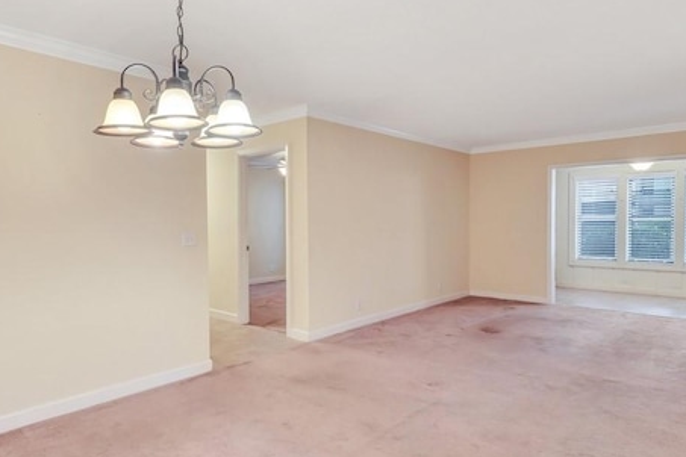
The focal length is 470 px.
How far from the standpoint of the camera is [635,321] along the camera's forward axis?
6335mm

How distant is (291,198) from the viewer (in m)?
5.07

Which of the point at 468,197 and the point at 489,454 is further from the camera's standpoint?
the point at 468,197

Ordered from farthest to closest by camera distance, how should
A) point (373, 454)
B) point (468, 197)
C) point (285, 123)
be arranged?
point (468, 197) → point (285, 123) → point (373, 454)

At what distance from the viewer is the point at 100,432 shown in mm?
2706

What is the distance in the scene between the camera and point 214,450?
2564 mm

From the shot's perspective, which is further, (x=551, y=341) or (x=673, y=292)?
(x=673, y=292)

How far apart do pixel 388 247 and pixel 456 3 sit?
149 inches

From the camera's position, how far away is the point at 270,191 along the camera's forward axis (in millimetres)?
9366

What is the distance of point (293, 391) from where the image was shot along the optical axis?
353cm

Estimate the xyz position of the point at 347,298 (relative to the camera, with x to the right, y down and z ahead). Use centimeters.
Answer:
(3, 82, 550)

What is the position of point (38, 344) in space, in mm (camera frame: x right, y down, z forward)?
(-1985, 756, 2820)

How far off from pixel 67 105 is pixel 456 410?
337cm

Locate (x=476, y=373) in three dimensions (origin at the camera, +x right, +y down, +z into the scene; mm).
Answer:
(1107, 1227, 4112)

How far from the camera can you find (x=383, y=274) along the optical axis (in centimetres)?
610

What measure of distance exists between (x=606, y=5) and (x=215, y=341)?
4319 mm

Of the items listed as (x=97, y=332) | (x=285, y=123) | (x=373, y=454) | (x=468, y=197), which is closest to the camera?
(x=373, y=454)

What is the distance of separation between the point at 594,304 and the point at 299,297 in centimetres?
490

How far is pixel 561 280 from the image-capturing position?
954 centimetres

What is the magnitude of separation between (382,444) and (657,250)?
7.82 metres

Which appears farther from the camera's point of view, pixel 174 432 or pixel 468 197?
pixel 468 197

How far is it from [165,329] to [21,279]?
3.74 feet

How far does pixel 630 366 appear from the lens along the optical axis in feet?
14.4
